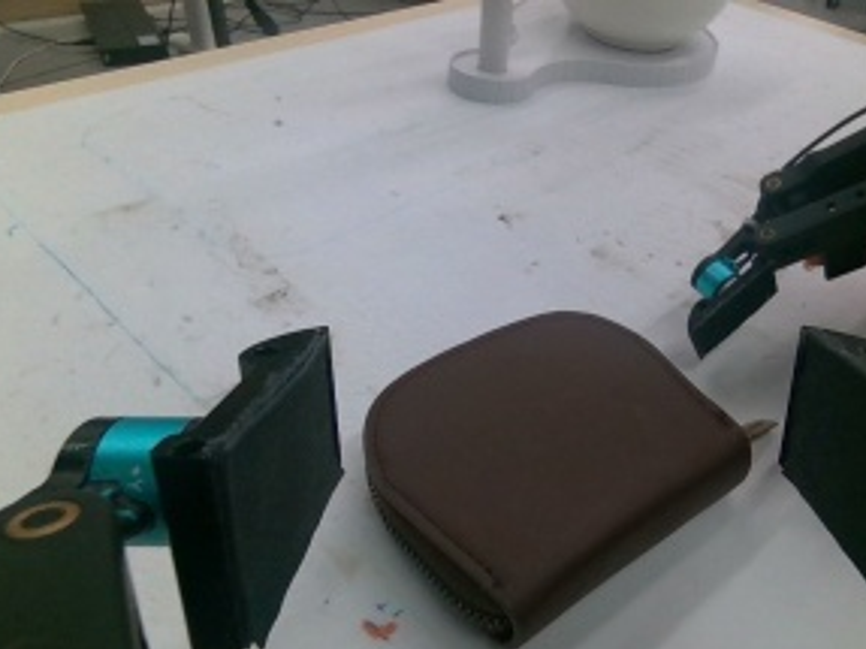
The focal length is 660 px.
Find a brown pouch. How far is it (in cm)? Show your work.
Location: (550, 445)
Opposite edges: (468, 346), (627, 562)
Size in pixels = √((627 - 468)² + (562 - 346)²) = 268 px
Real size ≈ 8.4 cm
Depth = focal length · real size / size in pixels = 660 · 8.4 / 268 = 20.7 cm
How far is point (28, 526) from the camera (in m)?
0.063
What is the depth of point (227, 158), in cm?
34.6
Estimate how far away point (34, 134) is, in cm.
34.4
